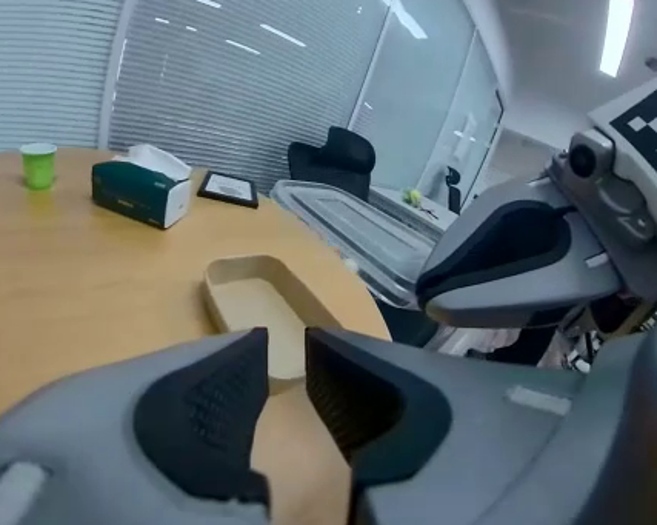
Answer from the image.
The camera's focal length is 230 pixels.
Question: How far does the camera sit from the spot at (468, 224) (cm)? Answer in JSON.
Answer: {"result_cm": 14.0}

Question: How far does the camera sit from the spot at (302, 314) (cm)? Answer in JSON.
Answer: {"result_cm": 30.2}

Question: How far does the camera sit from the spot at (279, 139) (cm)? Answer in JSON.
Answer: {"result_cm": 91.6}

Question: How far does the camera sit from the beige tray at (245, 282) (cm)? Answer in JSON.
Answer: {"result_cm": 30.5}

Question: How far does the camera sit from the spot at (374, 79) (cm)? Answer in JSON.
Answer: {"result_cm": 102.1}

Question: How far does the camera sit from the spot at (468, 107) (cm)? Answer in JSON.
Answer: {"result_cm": 191.3}

